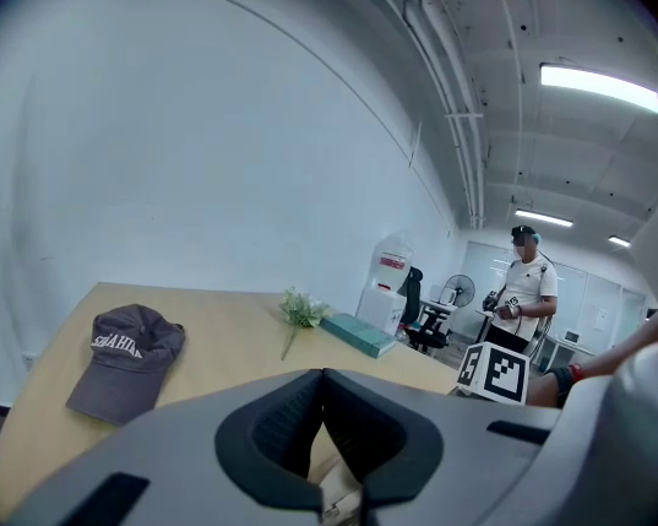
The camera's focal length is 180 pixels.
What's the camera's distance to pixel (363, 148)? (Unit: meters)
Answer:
1.372 meters
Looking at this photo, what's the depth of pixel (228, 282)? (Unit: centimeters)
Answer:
85.1 centimeters
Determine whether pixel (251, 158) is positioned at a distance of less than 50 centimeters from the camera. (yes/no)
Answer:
no
